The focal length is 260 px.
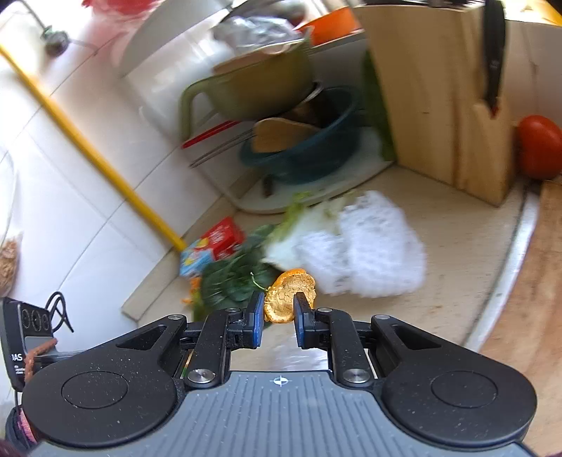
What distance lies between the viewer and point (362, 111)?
1.133 ft

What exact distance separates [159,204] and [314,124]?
294 mm

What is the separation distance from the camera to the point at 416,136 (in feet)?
0.82

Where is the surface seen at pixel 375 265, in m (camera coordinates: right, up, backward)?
(0.076, -0.022, -0.203)

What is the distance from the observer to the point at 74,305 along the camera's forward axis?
0.39 meters

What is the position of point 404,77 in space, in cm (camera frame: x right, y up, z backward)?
(11.7, 15.1, -19.6)

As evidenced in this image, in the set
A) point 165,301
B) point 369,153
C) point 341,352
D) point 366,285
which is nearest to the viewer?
point 341,352

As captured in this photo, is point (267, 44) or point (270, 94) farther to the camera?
point (270, 94)

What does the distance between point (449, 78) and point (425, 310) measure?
19.6 centimetres

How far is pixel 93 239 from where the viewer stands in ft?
1.26

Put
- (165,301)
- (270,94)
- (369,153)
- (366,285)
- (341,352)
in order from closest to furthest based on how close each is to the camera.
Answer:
(341,352) → (366,285) → (270,94) → (369,153) → (165,301)

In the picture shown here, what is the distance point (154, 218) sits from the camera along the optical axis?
41.5 centimetres

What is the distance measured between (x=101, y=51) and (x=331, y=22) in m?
0.39

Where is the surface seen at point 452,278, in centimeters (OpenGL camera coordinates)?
(15.1, -3.6, -19.4)

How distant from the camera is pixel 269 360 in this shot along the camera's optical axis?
9.66 inches

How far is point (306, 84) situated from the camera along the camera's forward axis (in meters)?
0.31

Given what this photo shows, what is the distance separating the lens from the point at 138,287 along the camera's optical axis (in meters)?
0.45

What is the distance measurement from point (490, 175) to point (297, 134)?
0.23 m

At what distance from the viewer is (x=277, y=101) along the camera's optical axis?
12.36 inches

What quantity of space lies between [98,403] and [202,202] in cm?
45.9

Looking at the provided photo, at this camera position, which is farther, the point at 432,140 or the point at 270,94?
the point at 270,94

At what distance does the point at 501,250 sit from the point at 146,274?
0.54 metres

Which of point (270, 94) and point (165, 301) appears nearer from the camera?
point (270, 94)
